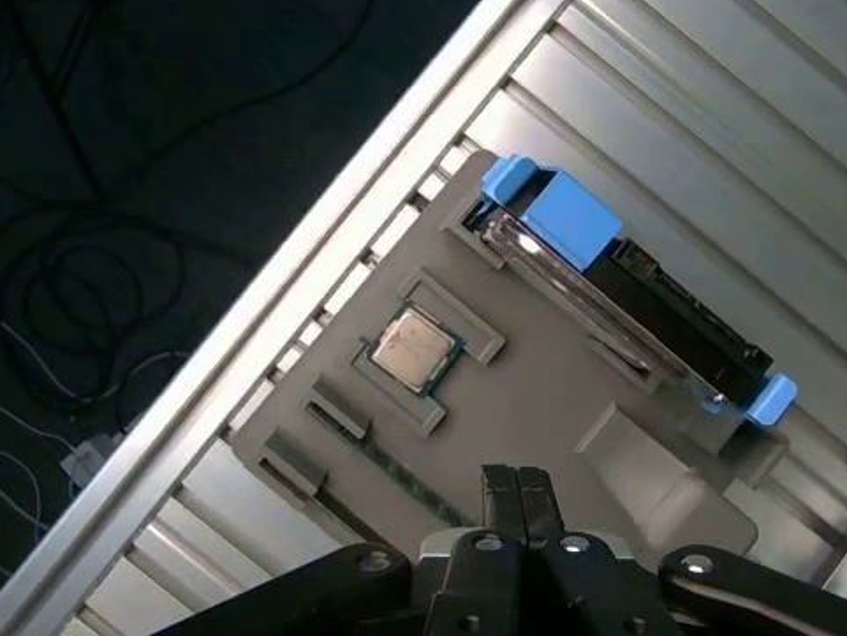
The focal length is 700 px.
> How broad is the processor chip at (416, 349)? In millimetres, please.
35 mm
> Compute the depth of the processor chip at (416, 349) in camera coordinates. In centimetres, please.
35.1 cm from the camera.
